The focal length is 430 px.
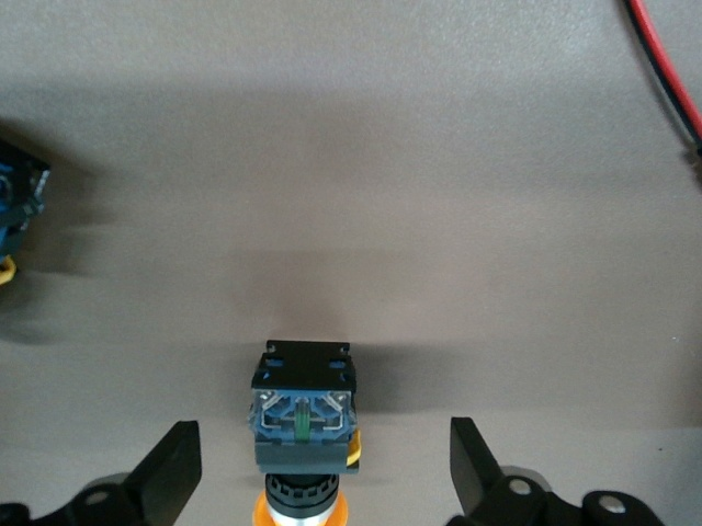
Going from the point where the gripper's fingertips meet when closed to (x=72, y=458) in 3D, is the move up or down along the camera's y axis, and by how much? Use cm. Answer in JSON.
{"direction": "down", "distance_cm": 2.1}

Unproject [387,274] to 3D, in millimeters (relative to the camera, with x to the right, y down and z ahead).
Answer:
(12, 2, 154)

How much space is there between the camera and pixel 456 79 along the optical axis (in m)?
0.127

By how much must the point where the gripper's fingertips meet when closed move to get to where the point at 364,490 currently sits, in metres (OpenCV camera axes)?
(0.015, 0.044, 0.037)

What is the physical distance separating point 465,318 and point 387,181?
0.203 ft

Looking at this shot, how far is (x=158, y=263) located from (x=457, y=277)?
0.106m

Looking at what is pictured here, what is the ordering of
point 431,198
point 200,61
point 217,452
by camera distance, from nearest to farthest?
point 200,61 < point 431,198 < point 217,452

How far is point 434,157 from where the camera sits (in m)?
0.136

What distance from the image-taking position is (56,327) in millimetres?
157

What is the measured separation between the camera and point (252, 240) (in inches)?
5.74

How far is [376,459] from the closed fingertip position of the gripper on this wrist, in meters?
0.044

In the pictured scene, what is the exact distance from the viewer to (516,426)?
0.615 feet

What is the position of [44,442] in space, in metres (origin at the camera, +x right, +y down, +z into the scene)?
(-0.132, 0.074, 0.180)

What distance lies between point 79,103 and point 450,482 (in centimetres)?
21.2

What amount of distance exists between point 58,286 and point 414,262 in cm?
12.7

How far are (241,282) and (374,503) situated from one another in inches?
5.18

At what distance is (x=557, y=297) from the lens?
6.30 inches

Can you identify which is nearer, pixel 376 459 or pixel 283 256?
pixel 283 256

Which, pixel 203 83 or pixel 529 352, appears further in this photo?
pixel 529 352

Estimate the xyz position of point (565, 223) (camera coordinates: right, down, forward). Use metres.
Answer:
(0.074, -0.016, 0.147)

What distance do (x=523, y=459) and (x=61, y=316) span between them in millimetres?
204

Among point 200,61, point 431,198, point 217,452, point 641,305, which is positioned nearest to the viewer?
point 200,61

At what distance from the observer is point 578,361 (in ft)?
0.568

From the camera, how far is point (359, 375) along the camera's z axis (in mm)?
173

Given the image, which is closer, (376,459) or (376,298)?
(376,298)

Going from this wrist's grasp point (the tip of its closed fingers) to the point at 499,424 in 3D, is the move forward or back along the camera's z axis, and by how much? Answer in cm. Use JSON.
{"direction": "forward", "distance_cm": 2.2}

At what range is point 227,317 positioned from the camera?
0.158 metres
